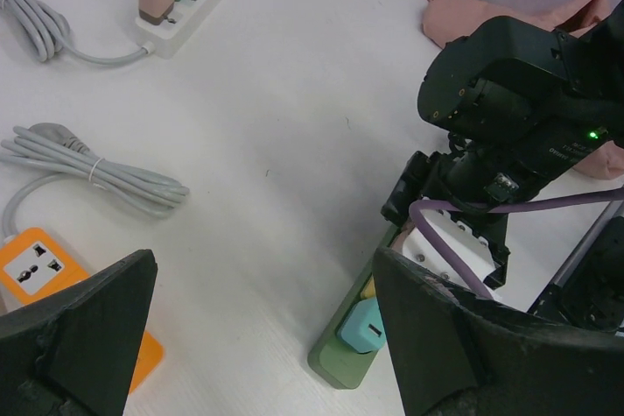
If y coordinates were measured upward from the bottom edge of the photo, which of the yellow plug at pixel x=34, y=267 or the teal plug at pixel x=361, y=333 would have the larger y?
A. the yellow plug
B. the teal plug
Answer: A. the yellow plug
If the teal plug at pixel x=361, y=333 and the yellow plug at pixel x=34, y=267 were accidentally swapped, on which side of the yellow plug at pixel x=34, y=267 would the teal plug at pixel x=361, y=333 then be, right or left?
A. left
B. right
Answer: A. left
Suppose the camera faces due south. Is the yellow plug at pixel x=34, y=267 on the west or east side of the teal plug at pixel x=361, y=333?
A. east
B. west
Answer: A. east
